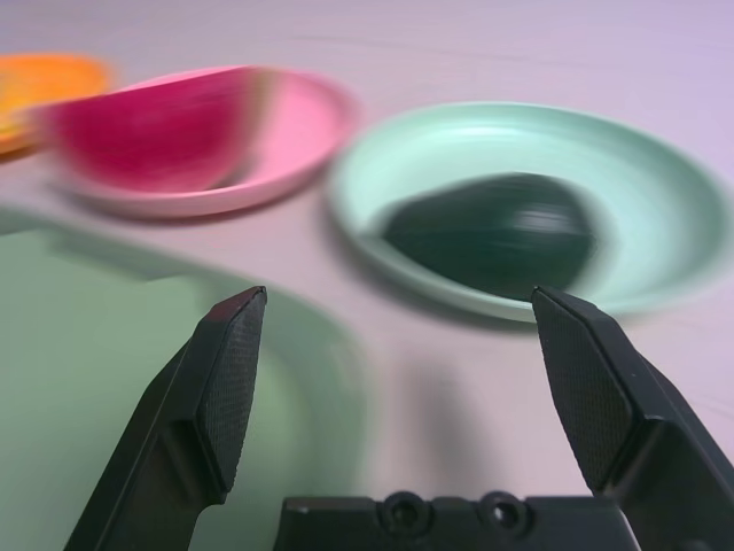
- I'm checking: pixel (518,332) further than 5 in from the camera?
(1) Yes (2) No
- 1
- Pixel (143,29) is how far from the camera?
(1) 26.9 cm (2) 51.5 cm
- 2
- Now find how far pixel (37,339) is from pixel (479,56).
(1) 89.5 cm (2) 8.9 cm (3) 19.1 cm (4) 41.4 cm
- 4
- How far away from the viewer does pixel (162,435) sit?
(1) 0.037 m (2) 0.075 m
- 2
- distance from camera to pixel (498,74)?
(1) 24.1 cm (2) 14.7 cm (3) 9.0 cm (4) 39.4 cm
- 4
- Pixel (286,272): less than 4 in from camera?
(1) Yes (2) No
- 2
